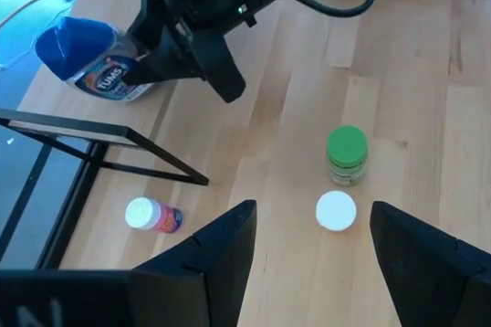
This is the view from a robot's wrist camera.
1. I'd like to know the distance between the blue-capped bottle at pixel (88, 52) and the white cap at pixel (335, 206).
~31.3 cm
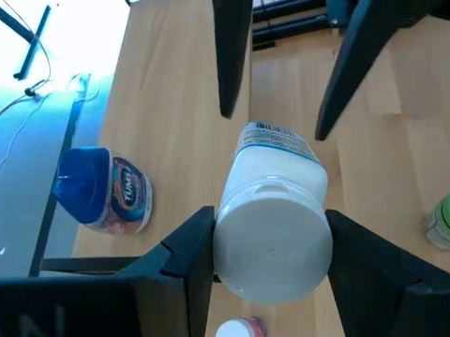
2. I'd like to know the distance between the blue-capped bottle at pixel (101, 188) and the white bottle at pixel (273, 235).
~19.9 cm
